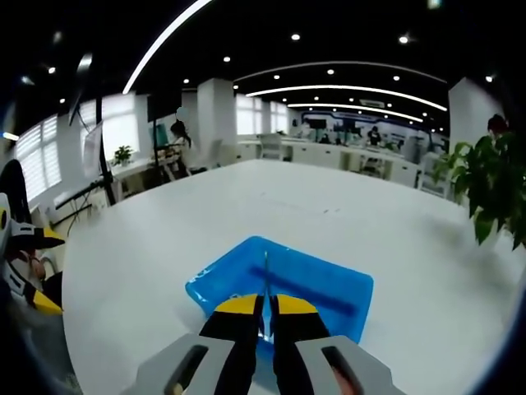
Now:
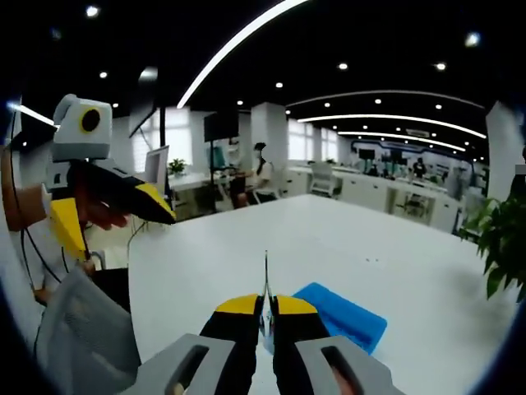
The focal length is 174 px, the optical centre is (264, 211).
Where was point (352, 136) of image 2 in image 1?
[302, 108]
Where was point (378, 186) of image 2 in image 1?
[331, 151]
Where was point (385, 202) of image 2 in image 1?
[339, 166]
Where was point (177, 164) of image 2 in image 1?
[123, 152]
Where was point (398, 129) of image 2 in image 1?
[351, 100]
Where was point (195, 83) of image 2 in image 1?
[140, 65]
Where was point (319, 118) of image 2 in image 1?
[268, 91]
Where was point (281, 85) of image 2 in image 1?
[229, 59]
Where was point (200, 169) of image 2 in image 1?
[147, 154]
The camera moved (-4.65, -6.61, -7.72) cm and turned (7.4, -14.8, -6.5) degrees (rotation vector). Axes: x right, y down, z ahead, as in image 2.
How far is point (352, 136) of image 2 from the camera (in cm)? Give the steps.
Match in image 1: (302, 108)
Lens distortion: too large to triangulate
Depth ≈ 501.2 cm
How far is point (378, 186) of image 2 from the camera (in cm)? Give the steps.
Match in image 1: (331, 151)
Lens distortion: too large to triangulate
Depth ≈ 214.0 cm
